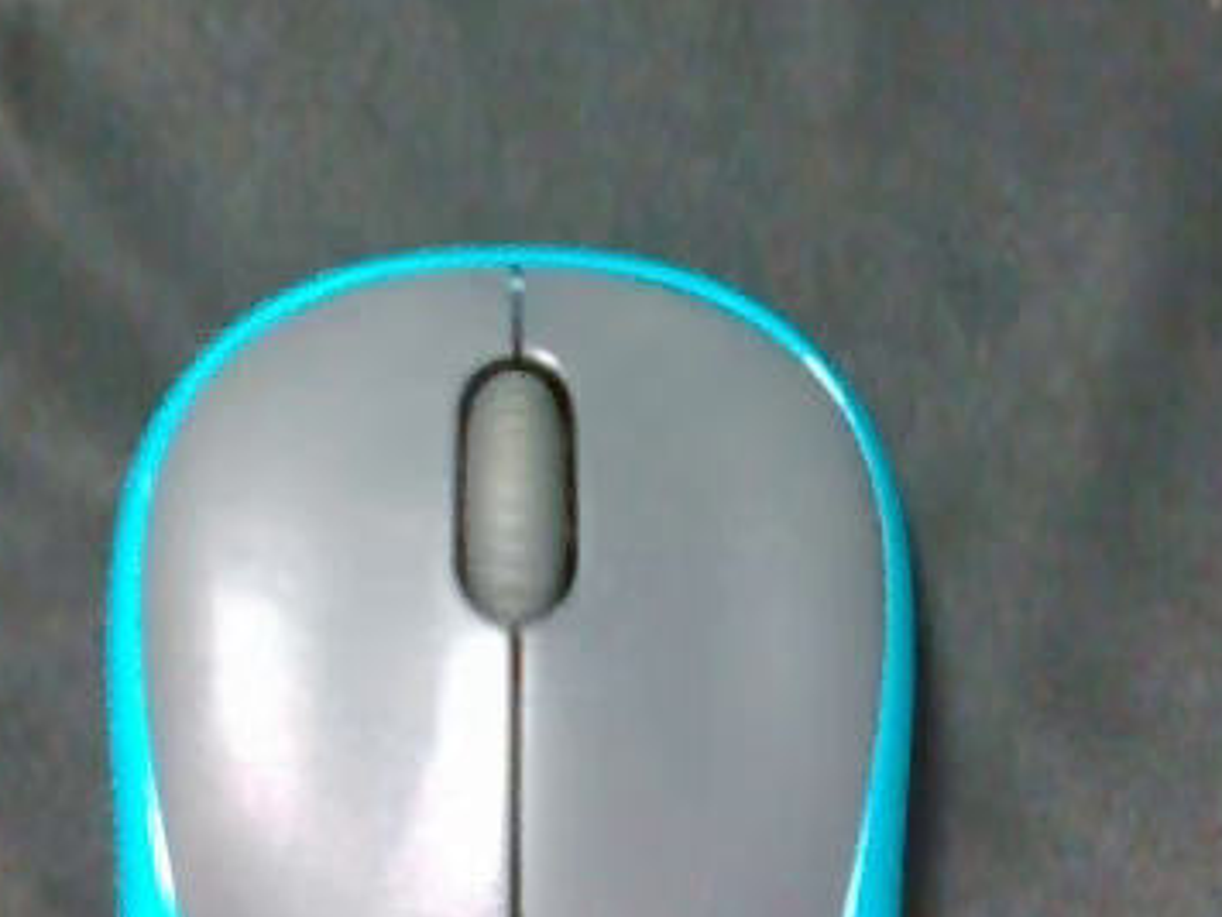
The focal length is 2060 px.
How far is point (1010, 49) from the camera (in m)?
0.172
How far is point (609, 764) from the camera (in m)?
0.132
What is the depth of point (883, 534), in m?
0.151
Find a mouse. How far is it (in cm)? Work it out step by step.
Location: (516, 599)
Edge pixels: (111, 724), (911, 724)
Apparent size = 911 - 111 = 800 px
Actual size: about 5.4 cm
Distance = focal length * actual size / apparent size = 2060 * 5.4 / 800 = 13.9 cm
